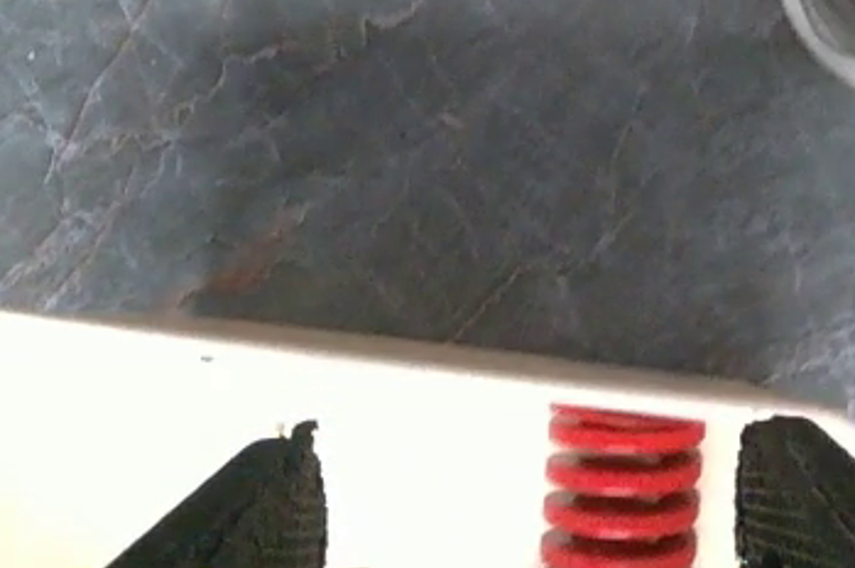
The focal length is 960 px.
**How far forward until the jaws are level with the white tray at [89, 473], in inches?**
Around 3.0in to go.

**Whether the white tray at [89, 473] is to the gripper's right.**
No.

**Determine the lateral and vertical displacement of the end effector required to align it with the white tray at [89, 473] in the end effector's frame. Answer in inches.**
Shift 3.5in left and 3.1in down.

